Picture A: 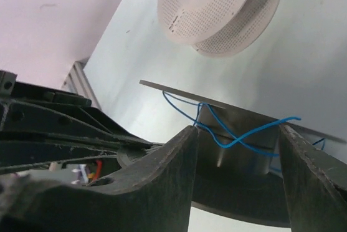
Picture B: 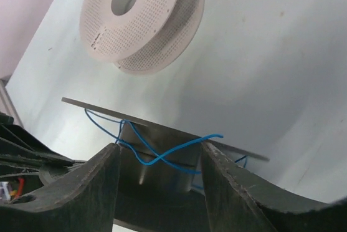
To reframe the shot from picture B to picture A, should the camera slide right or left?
left
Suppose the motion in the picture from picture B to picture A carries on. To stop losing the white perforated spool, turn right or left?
right
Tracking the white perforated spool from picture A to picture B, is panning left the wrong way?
no
